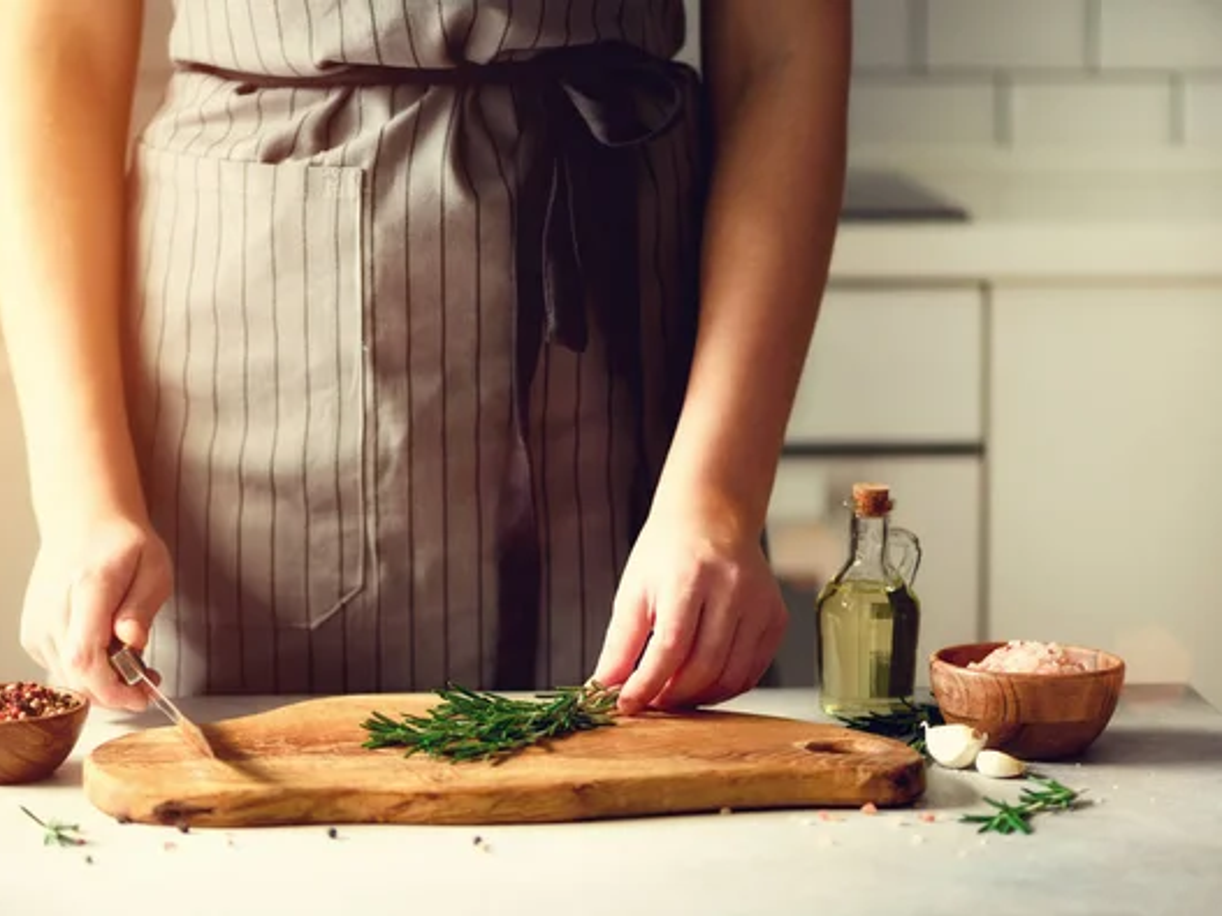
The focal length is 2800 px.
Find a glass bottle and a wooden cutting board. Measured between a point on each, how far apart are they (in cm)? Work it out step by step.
Glass bottle: pixel (870, 613), depth ≈ 160.6 cm
Wooden cutting board: pixel (488, 794), depth ≈ 140.9 cm
Gap across the image ≈ 23.1 cm
Depth gap = 160.6 - 140.9 = 19.7 cm
Distance = √(gap across the image² + depth gap²) = √(23.1² + 19.7²) = 30.4 cm
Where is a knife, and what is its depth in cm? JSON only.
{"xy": [156, 696], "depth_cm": 153.3}
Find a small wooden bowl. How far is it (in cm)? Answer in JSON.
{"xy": [1028, 701], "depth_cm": 150.8}
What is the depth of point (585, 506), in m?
1.80
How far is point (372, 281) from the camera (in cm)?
175.1
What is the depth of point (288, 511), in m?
1.78
